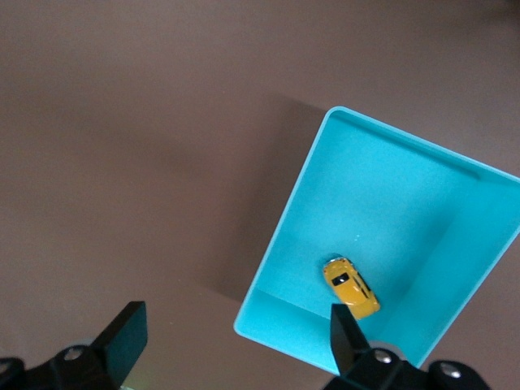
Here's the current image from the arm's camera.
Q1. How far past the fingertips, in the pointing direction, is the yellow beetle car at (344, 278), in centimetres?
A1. 27.9 cm.

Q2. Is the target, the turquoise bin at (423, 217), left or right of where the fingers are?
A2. Right.

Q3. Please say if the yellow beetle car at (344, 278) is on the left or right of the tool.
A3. Right.

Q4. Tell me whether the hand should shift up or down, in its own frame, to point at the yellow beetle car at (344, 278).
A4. Down.

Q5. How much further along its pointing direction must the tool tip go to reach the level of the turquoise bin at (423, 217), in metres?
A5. 0.276 m.

